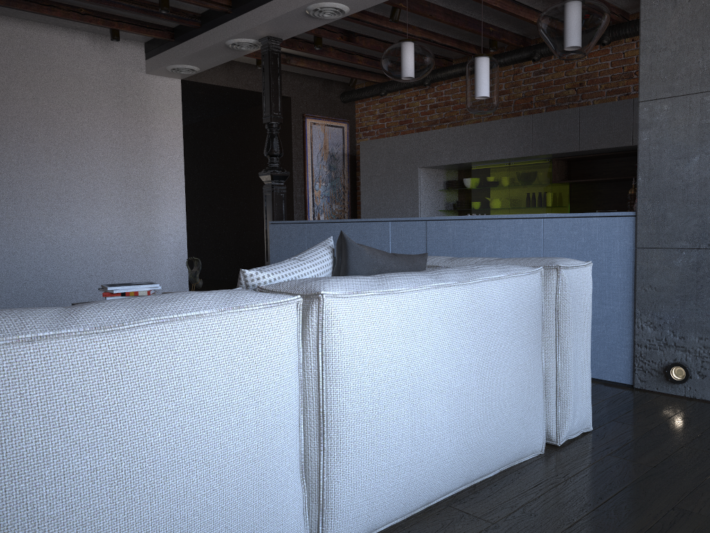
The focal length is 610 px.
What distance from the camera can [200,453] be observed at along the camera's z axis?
1.18 metres

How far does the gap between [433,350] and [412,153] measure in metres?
5.45

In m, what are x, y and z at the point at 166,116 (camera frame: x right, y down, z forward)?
(-2.03, -1.66, 6.62)

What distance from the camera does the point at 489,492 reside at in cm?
184

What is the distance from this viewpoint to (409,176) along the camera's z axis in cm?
693

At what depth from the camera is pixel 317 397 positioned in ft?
4.77

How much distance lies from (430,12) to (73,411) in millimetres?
5140

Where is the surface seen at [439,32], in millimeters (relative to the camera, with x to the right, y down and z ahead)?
(860, -2411, 6228)

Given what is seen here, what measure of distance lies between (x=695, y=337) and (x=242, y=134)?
7.00 meters

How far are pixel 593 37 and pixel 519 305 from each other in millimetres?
1889

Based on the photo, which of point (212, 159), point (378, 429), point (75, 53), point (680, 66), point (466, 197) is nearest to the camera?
point (378, 429)

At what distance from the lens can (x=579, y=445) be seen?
2.20m

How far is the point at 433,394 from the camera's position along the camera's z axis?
1.64 m

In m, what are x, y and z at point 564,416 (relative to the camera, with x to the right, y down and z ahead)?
(0.75, 0.52, 2.20)

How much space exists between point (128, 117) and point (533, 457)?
562 cm

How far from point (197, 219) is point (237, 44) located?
4674 mm

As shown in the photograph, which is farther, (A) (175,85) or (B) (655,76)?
(A) (175,85)

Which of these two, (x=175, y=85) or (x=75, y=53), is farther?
(x=175, y=85)

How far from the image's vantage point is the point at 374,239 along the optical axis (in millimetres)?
4153

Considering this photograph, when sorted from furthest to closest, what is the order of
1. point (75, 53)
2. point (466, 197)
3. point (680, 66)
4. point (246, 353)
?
point (466, 197), point (75, 53), point (680, 66), point (246, 353)

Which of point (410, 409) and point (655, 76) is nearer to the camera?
point (410, 409)

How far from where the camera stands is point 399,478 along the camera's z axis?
1580 mm

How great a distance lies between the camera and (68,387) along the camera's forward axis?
1032mm
